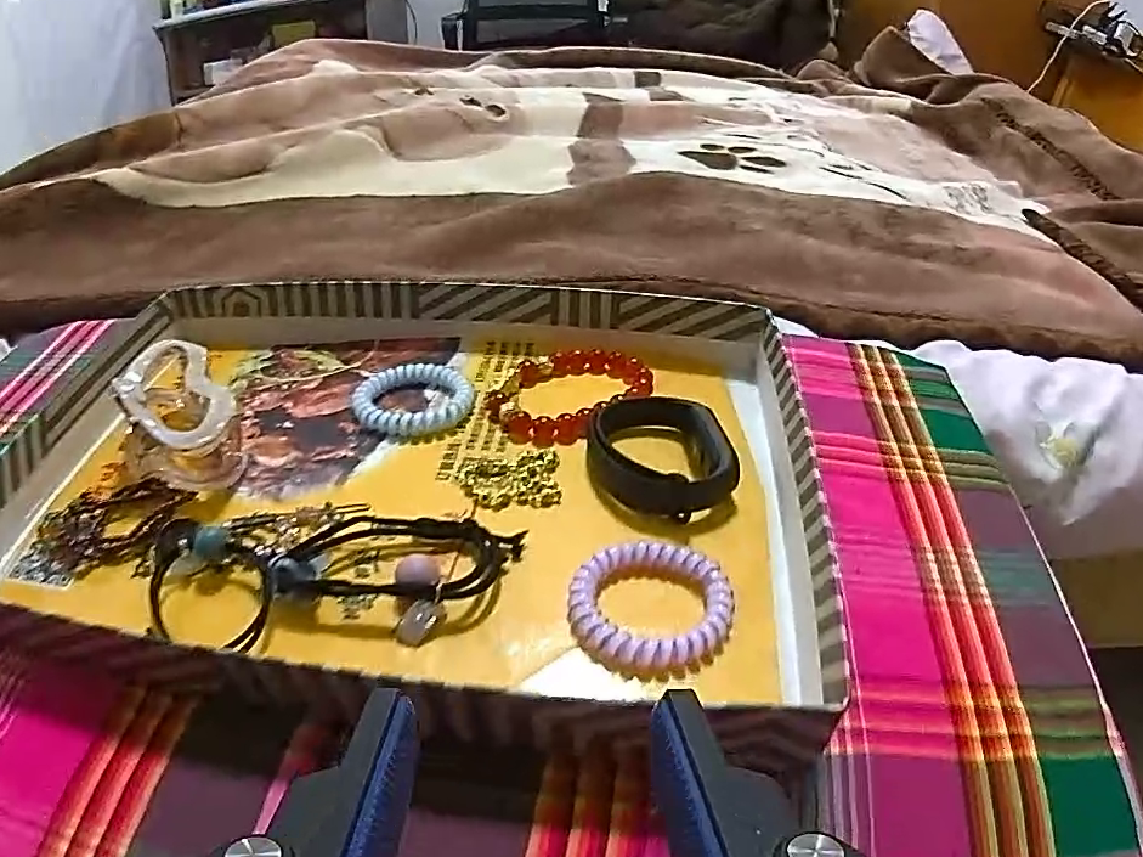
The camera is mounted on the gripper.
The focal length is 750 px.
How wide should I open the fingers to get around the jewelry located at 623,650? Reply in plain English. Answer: The span of the jewelry located at 623,650 from edge to edge is 5.3cm.
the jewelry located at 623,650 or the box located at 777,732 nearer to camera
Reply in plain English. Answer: Of the jewelry located at 623,650 and the box located at 777,732, the one in front from the camera's view is the box.
